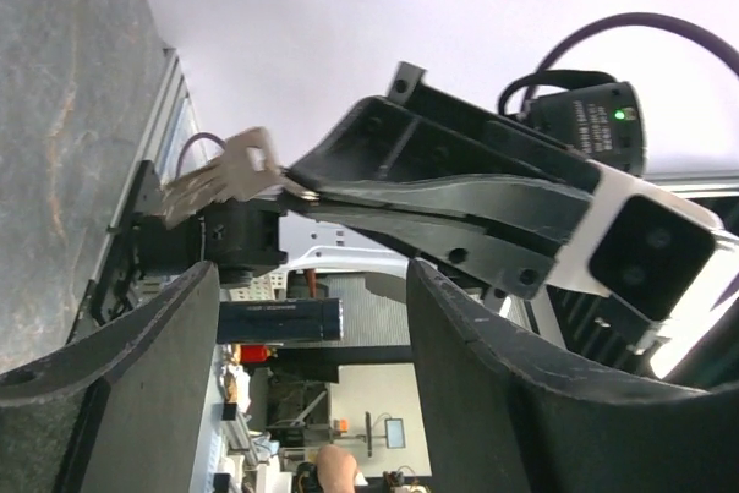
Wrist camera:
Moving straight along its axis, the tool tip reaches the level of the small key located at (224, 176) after 1 inch.
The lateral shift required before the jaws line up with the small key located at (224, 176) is 1 inch left.
